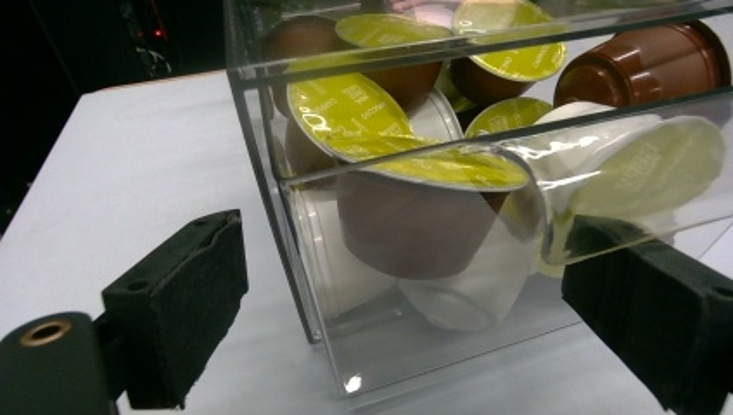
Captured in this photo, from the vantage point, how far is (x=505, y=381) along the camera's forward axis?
0.547 feet

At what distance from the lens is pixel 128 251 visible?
0.21 m

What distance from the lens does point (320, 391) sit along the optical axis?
0.525 feet

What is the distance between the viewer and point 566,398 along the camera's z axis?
0.526ft

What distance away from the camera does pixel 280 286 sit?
7.89 inches

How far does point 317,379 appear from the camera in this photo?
16.4cm

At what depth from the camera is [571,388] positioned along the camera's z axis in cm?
16.3
